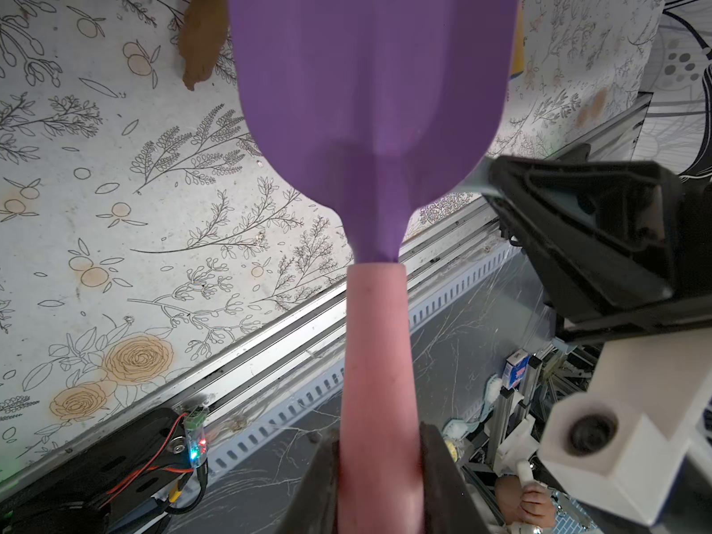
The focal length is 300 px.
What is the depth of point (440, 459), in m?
0.078
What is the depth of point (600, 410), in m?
0.113
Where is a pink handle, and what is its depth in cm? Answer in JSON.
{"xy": [379, 505], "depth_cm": 6.9}
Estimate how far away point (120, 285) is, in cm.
18.8
